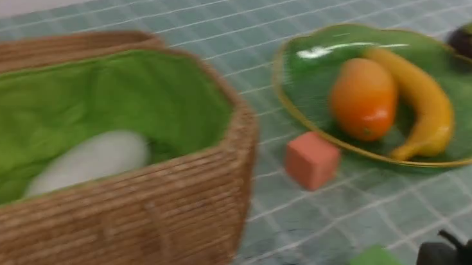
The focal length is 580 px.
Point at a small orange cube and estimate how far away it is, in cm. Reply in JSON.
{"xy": [313, 155], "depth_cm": 53.5}
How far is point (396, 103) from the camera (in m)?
0.63
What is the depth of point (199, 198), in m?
0.39
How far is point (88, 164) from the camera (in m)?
0.47
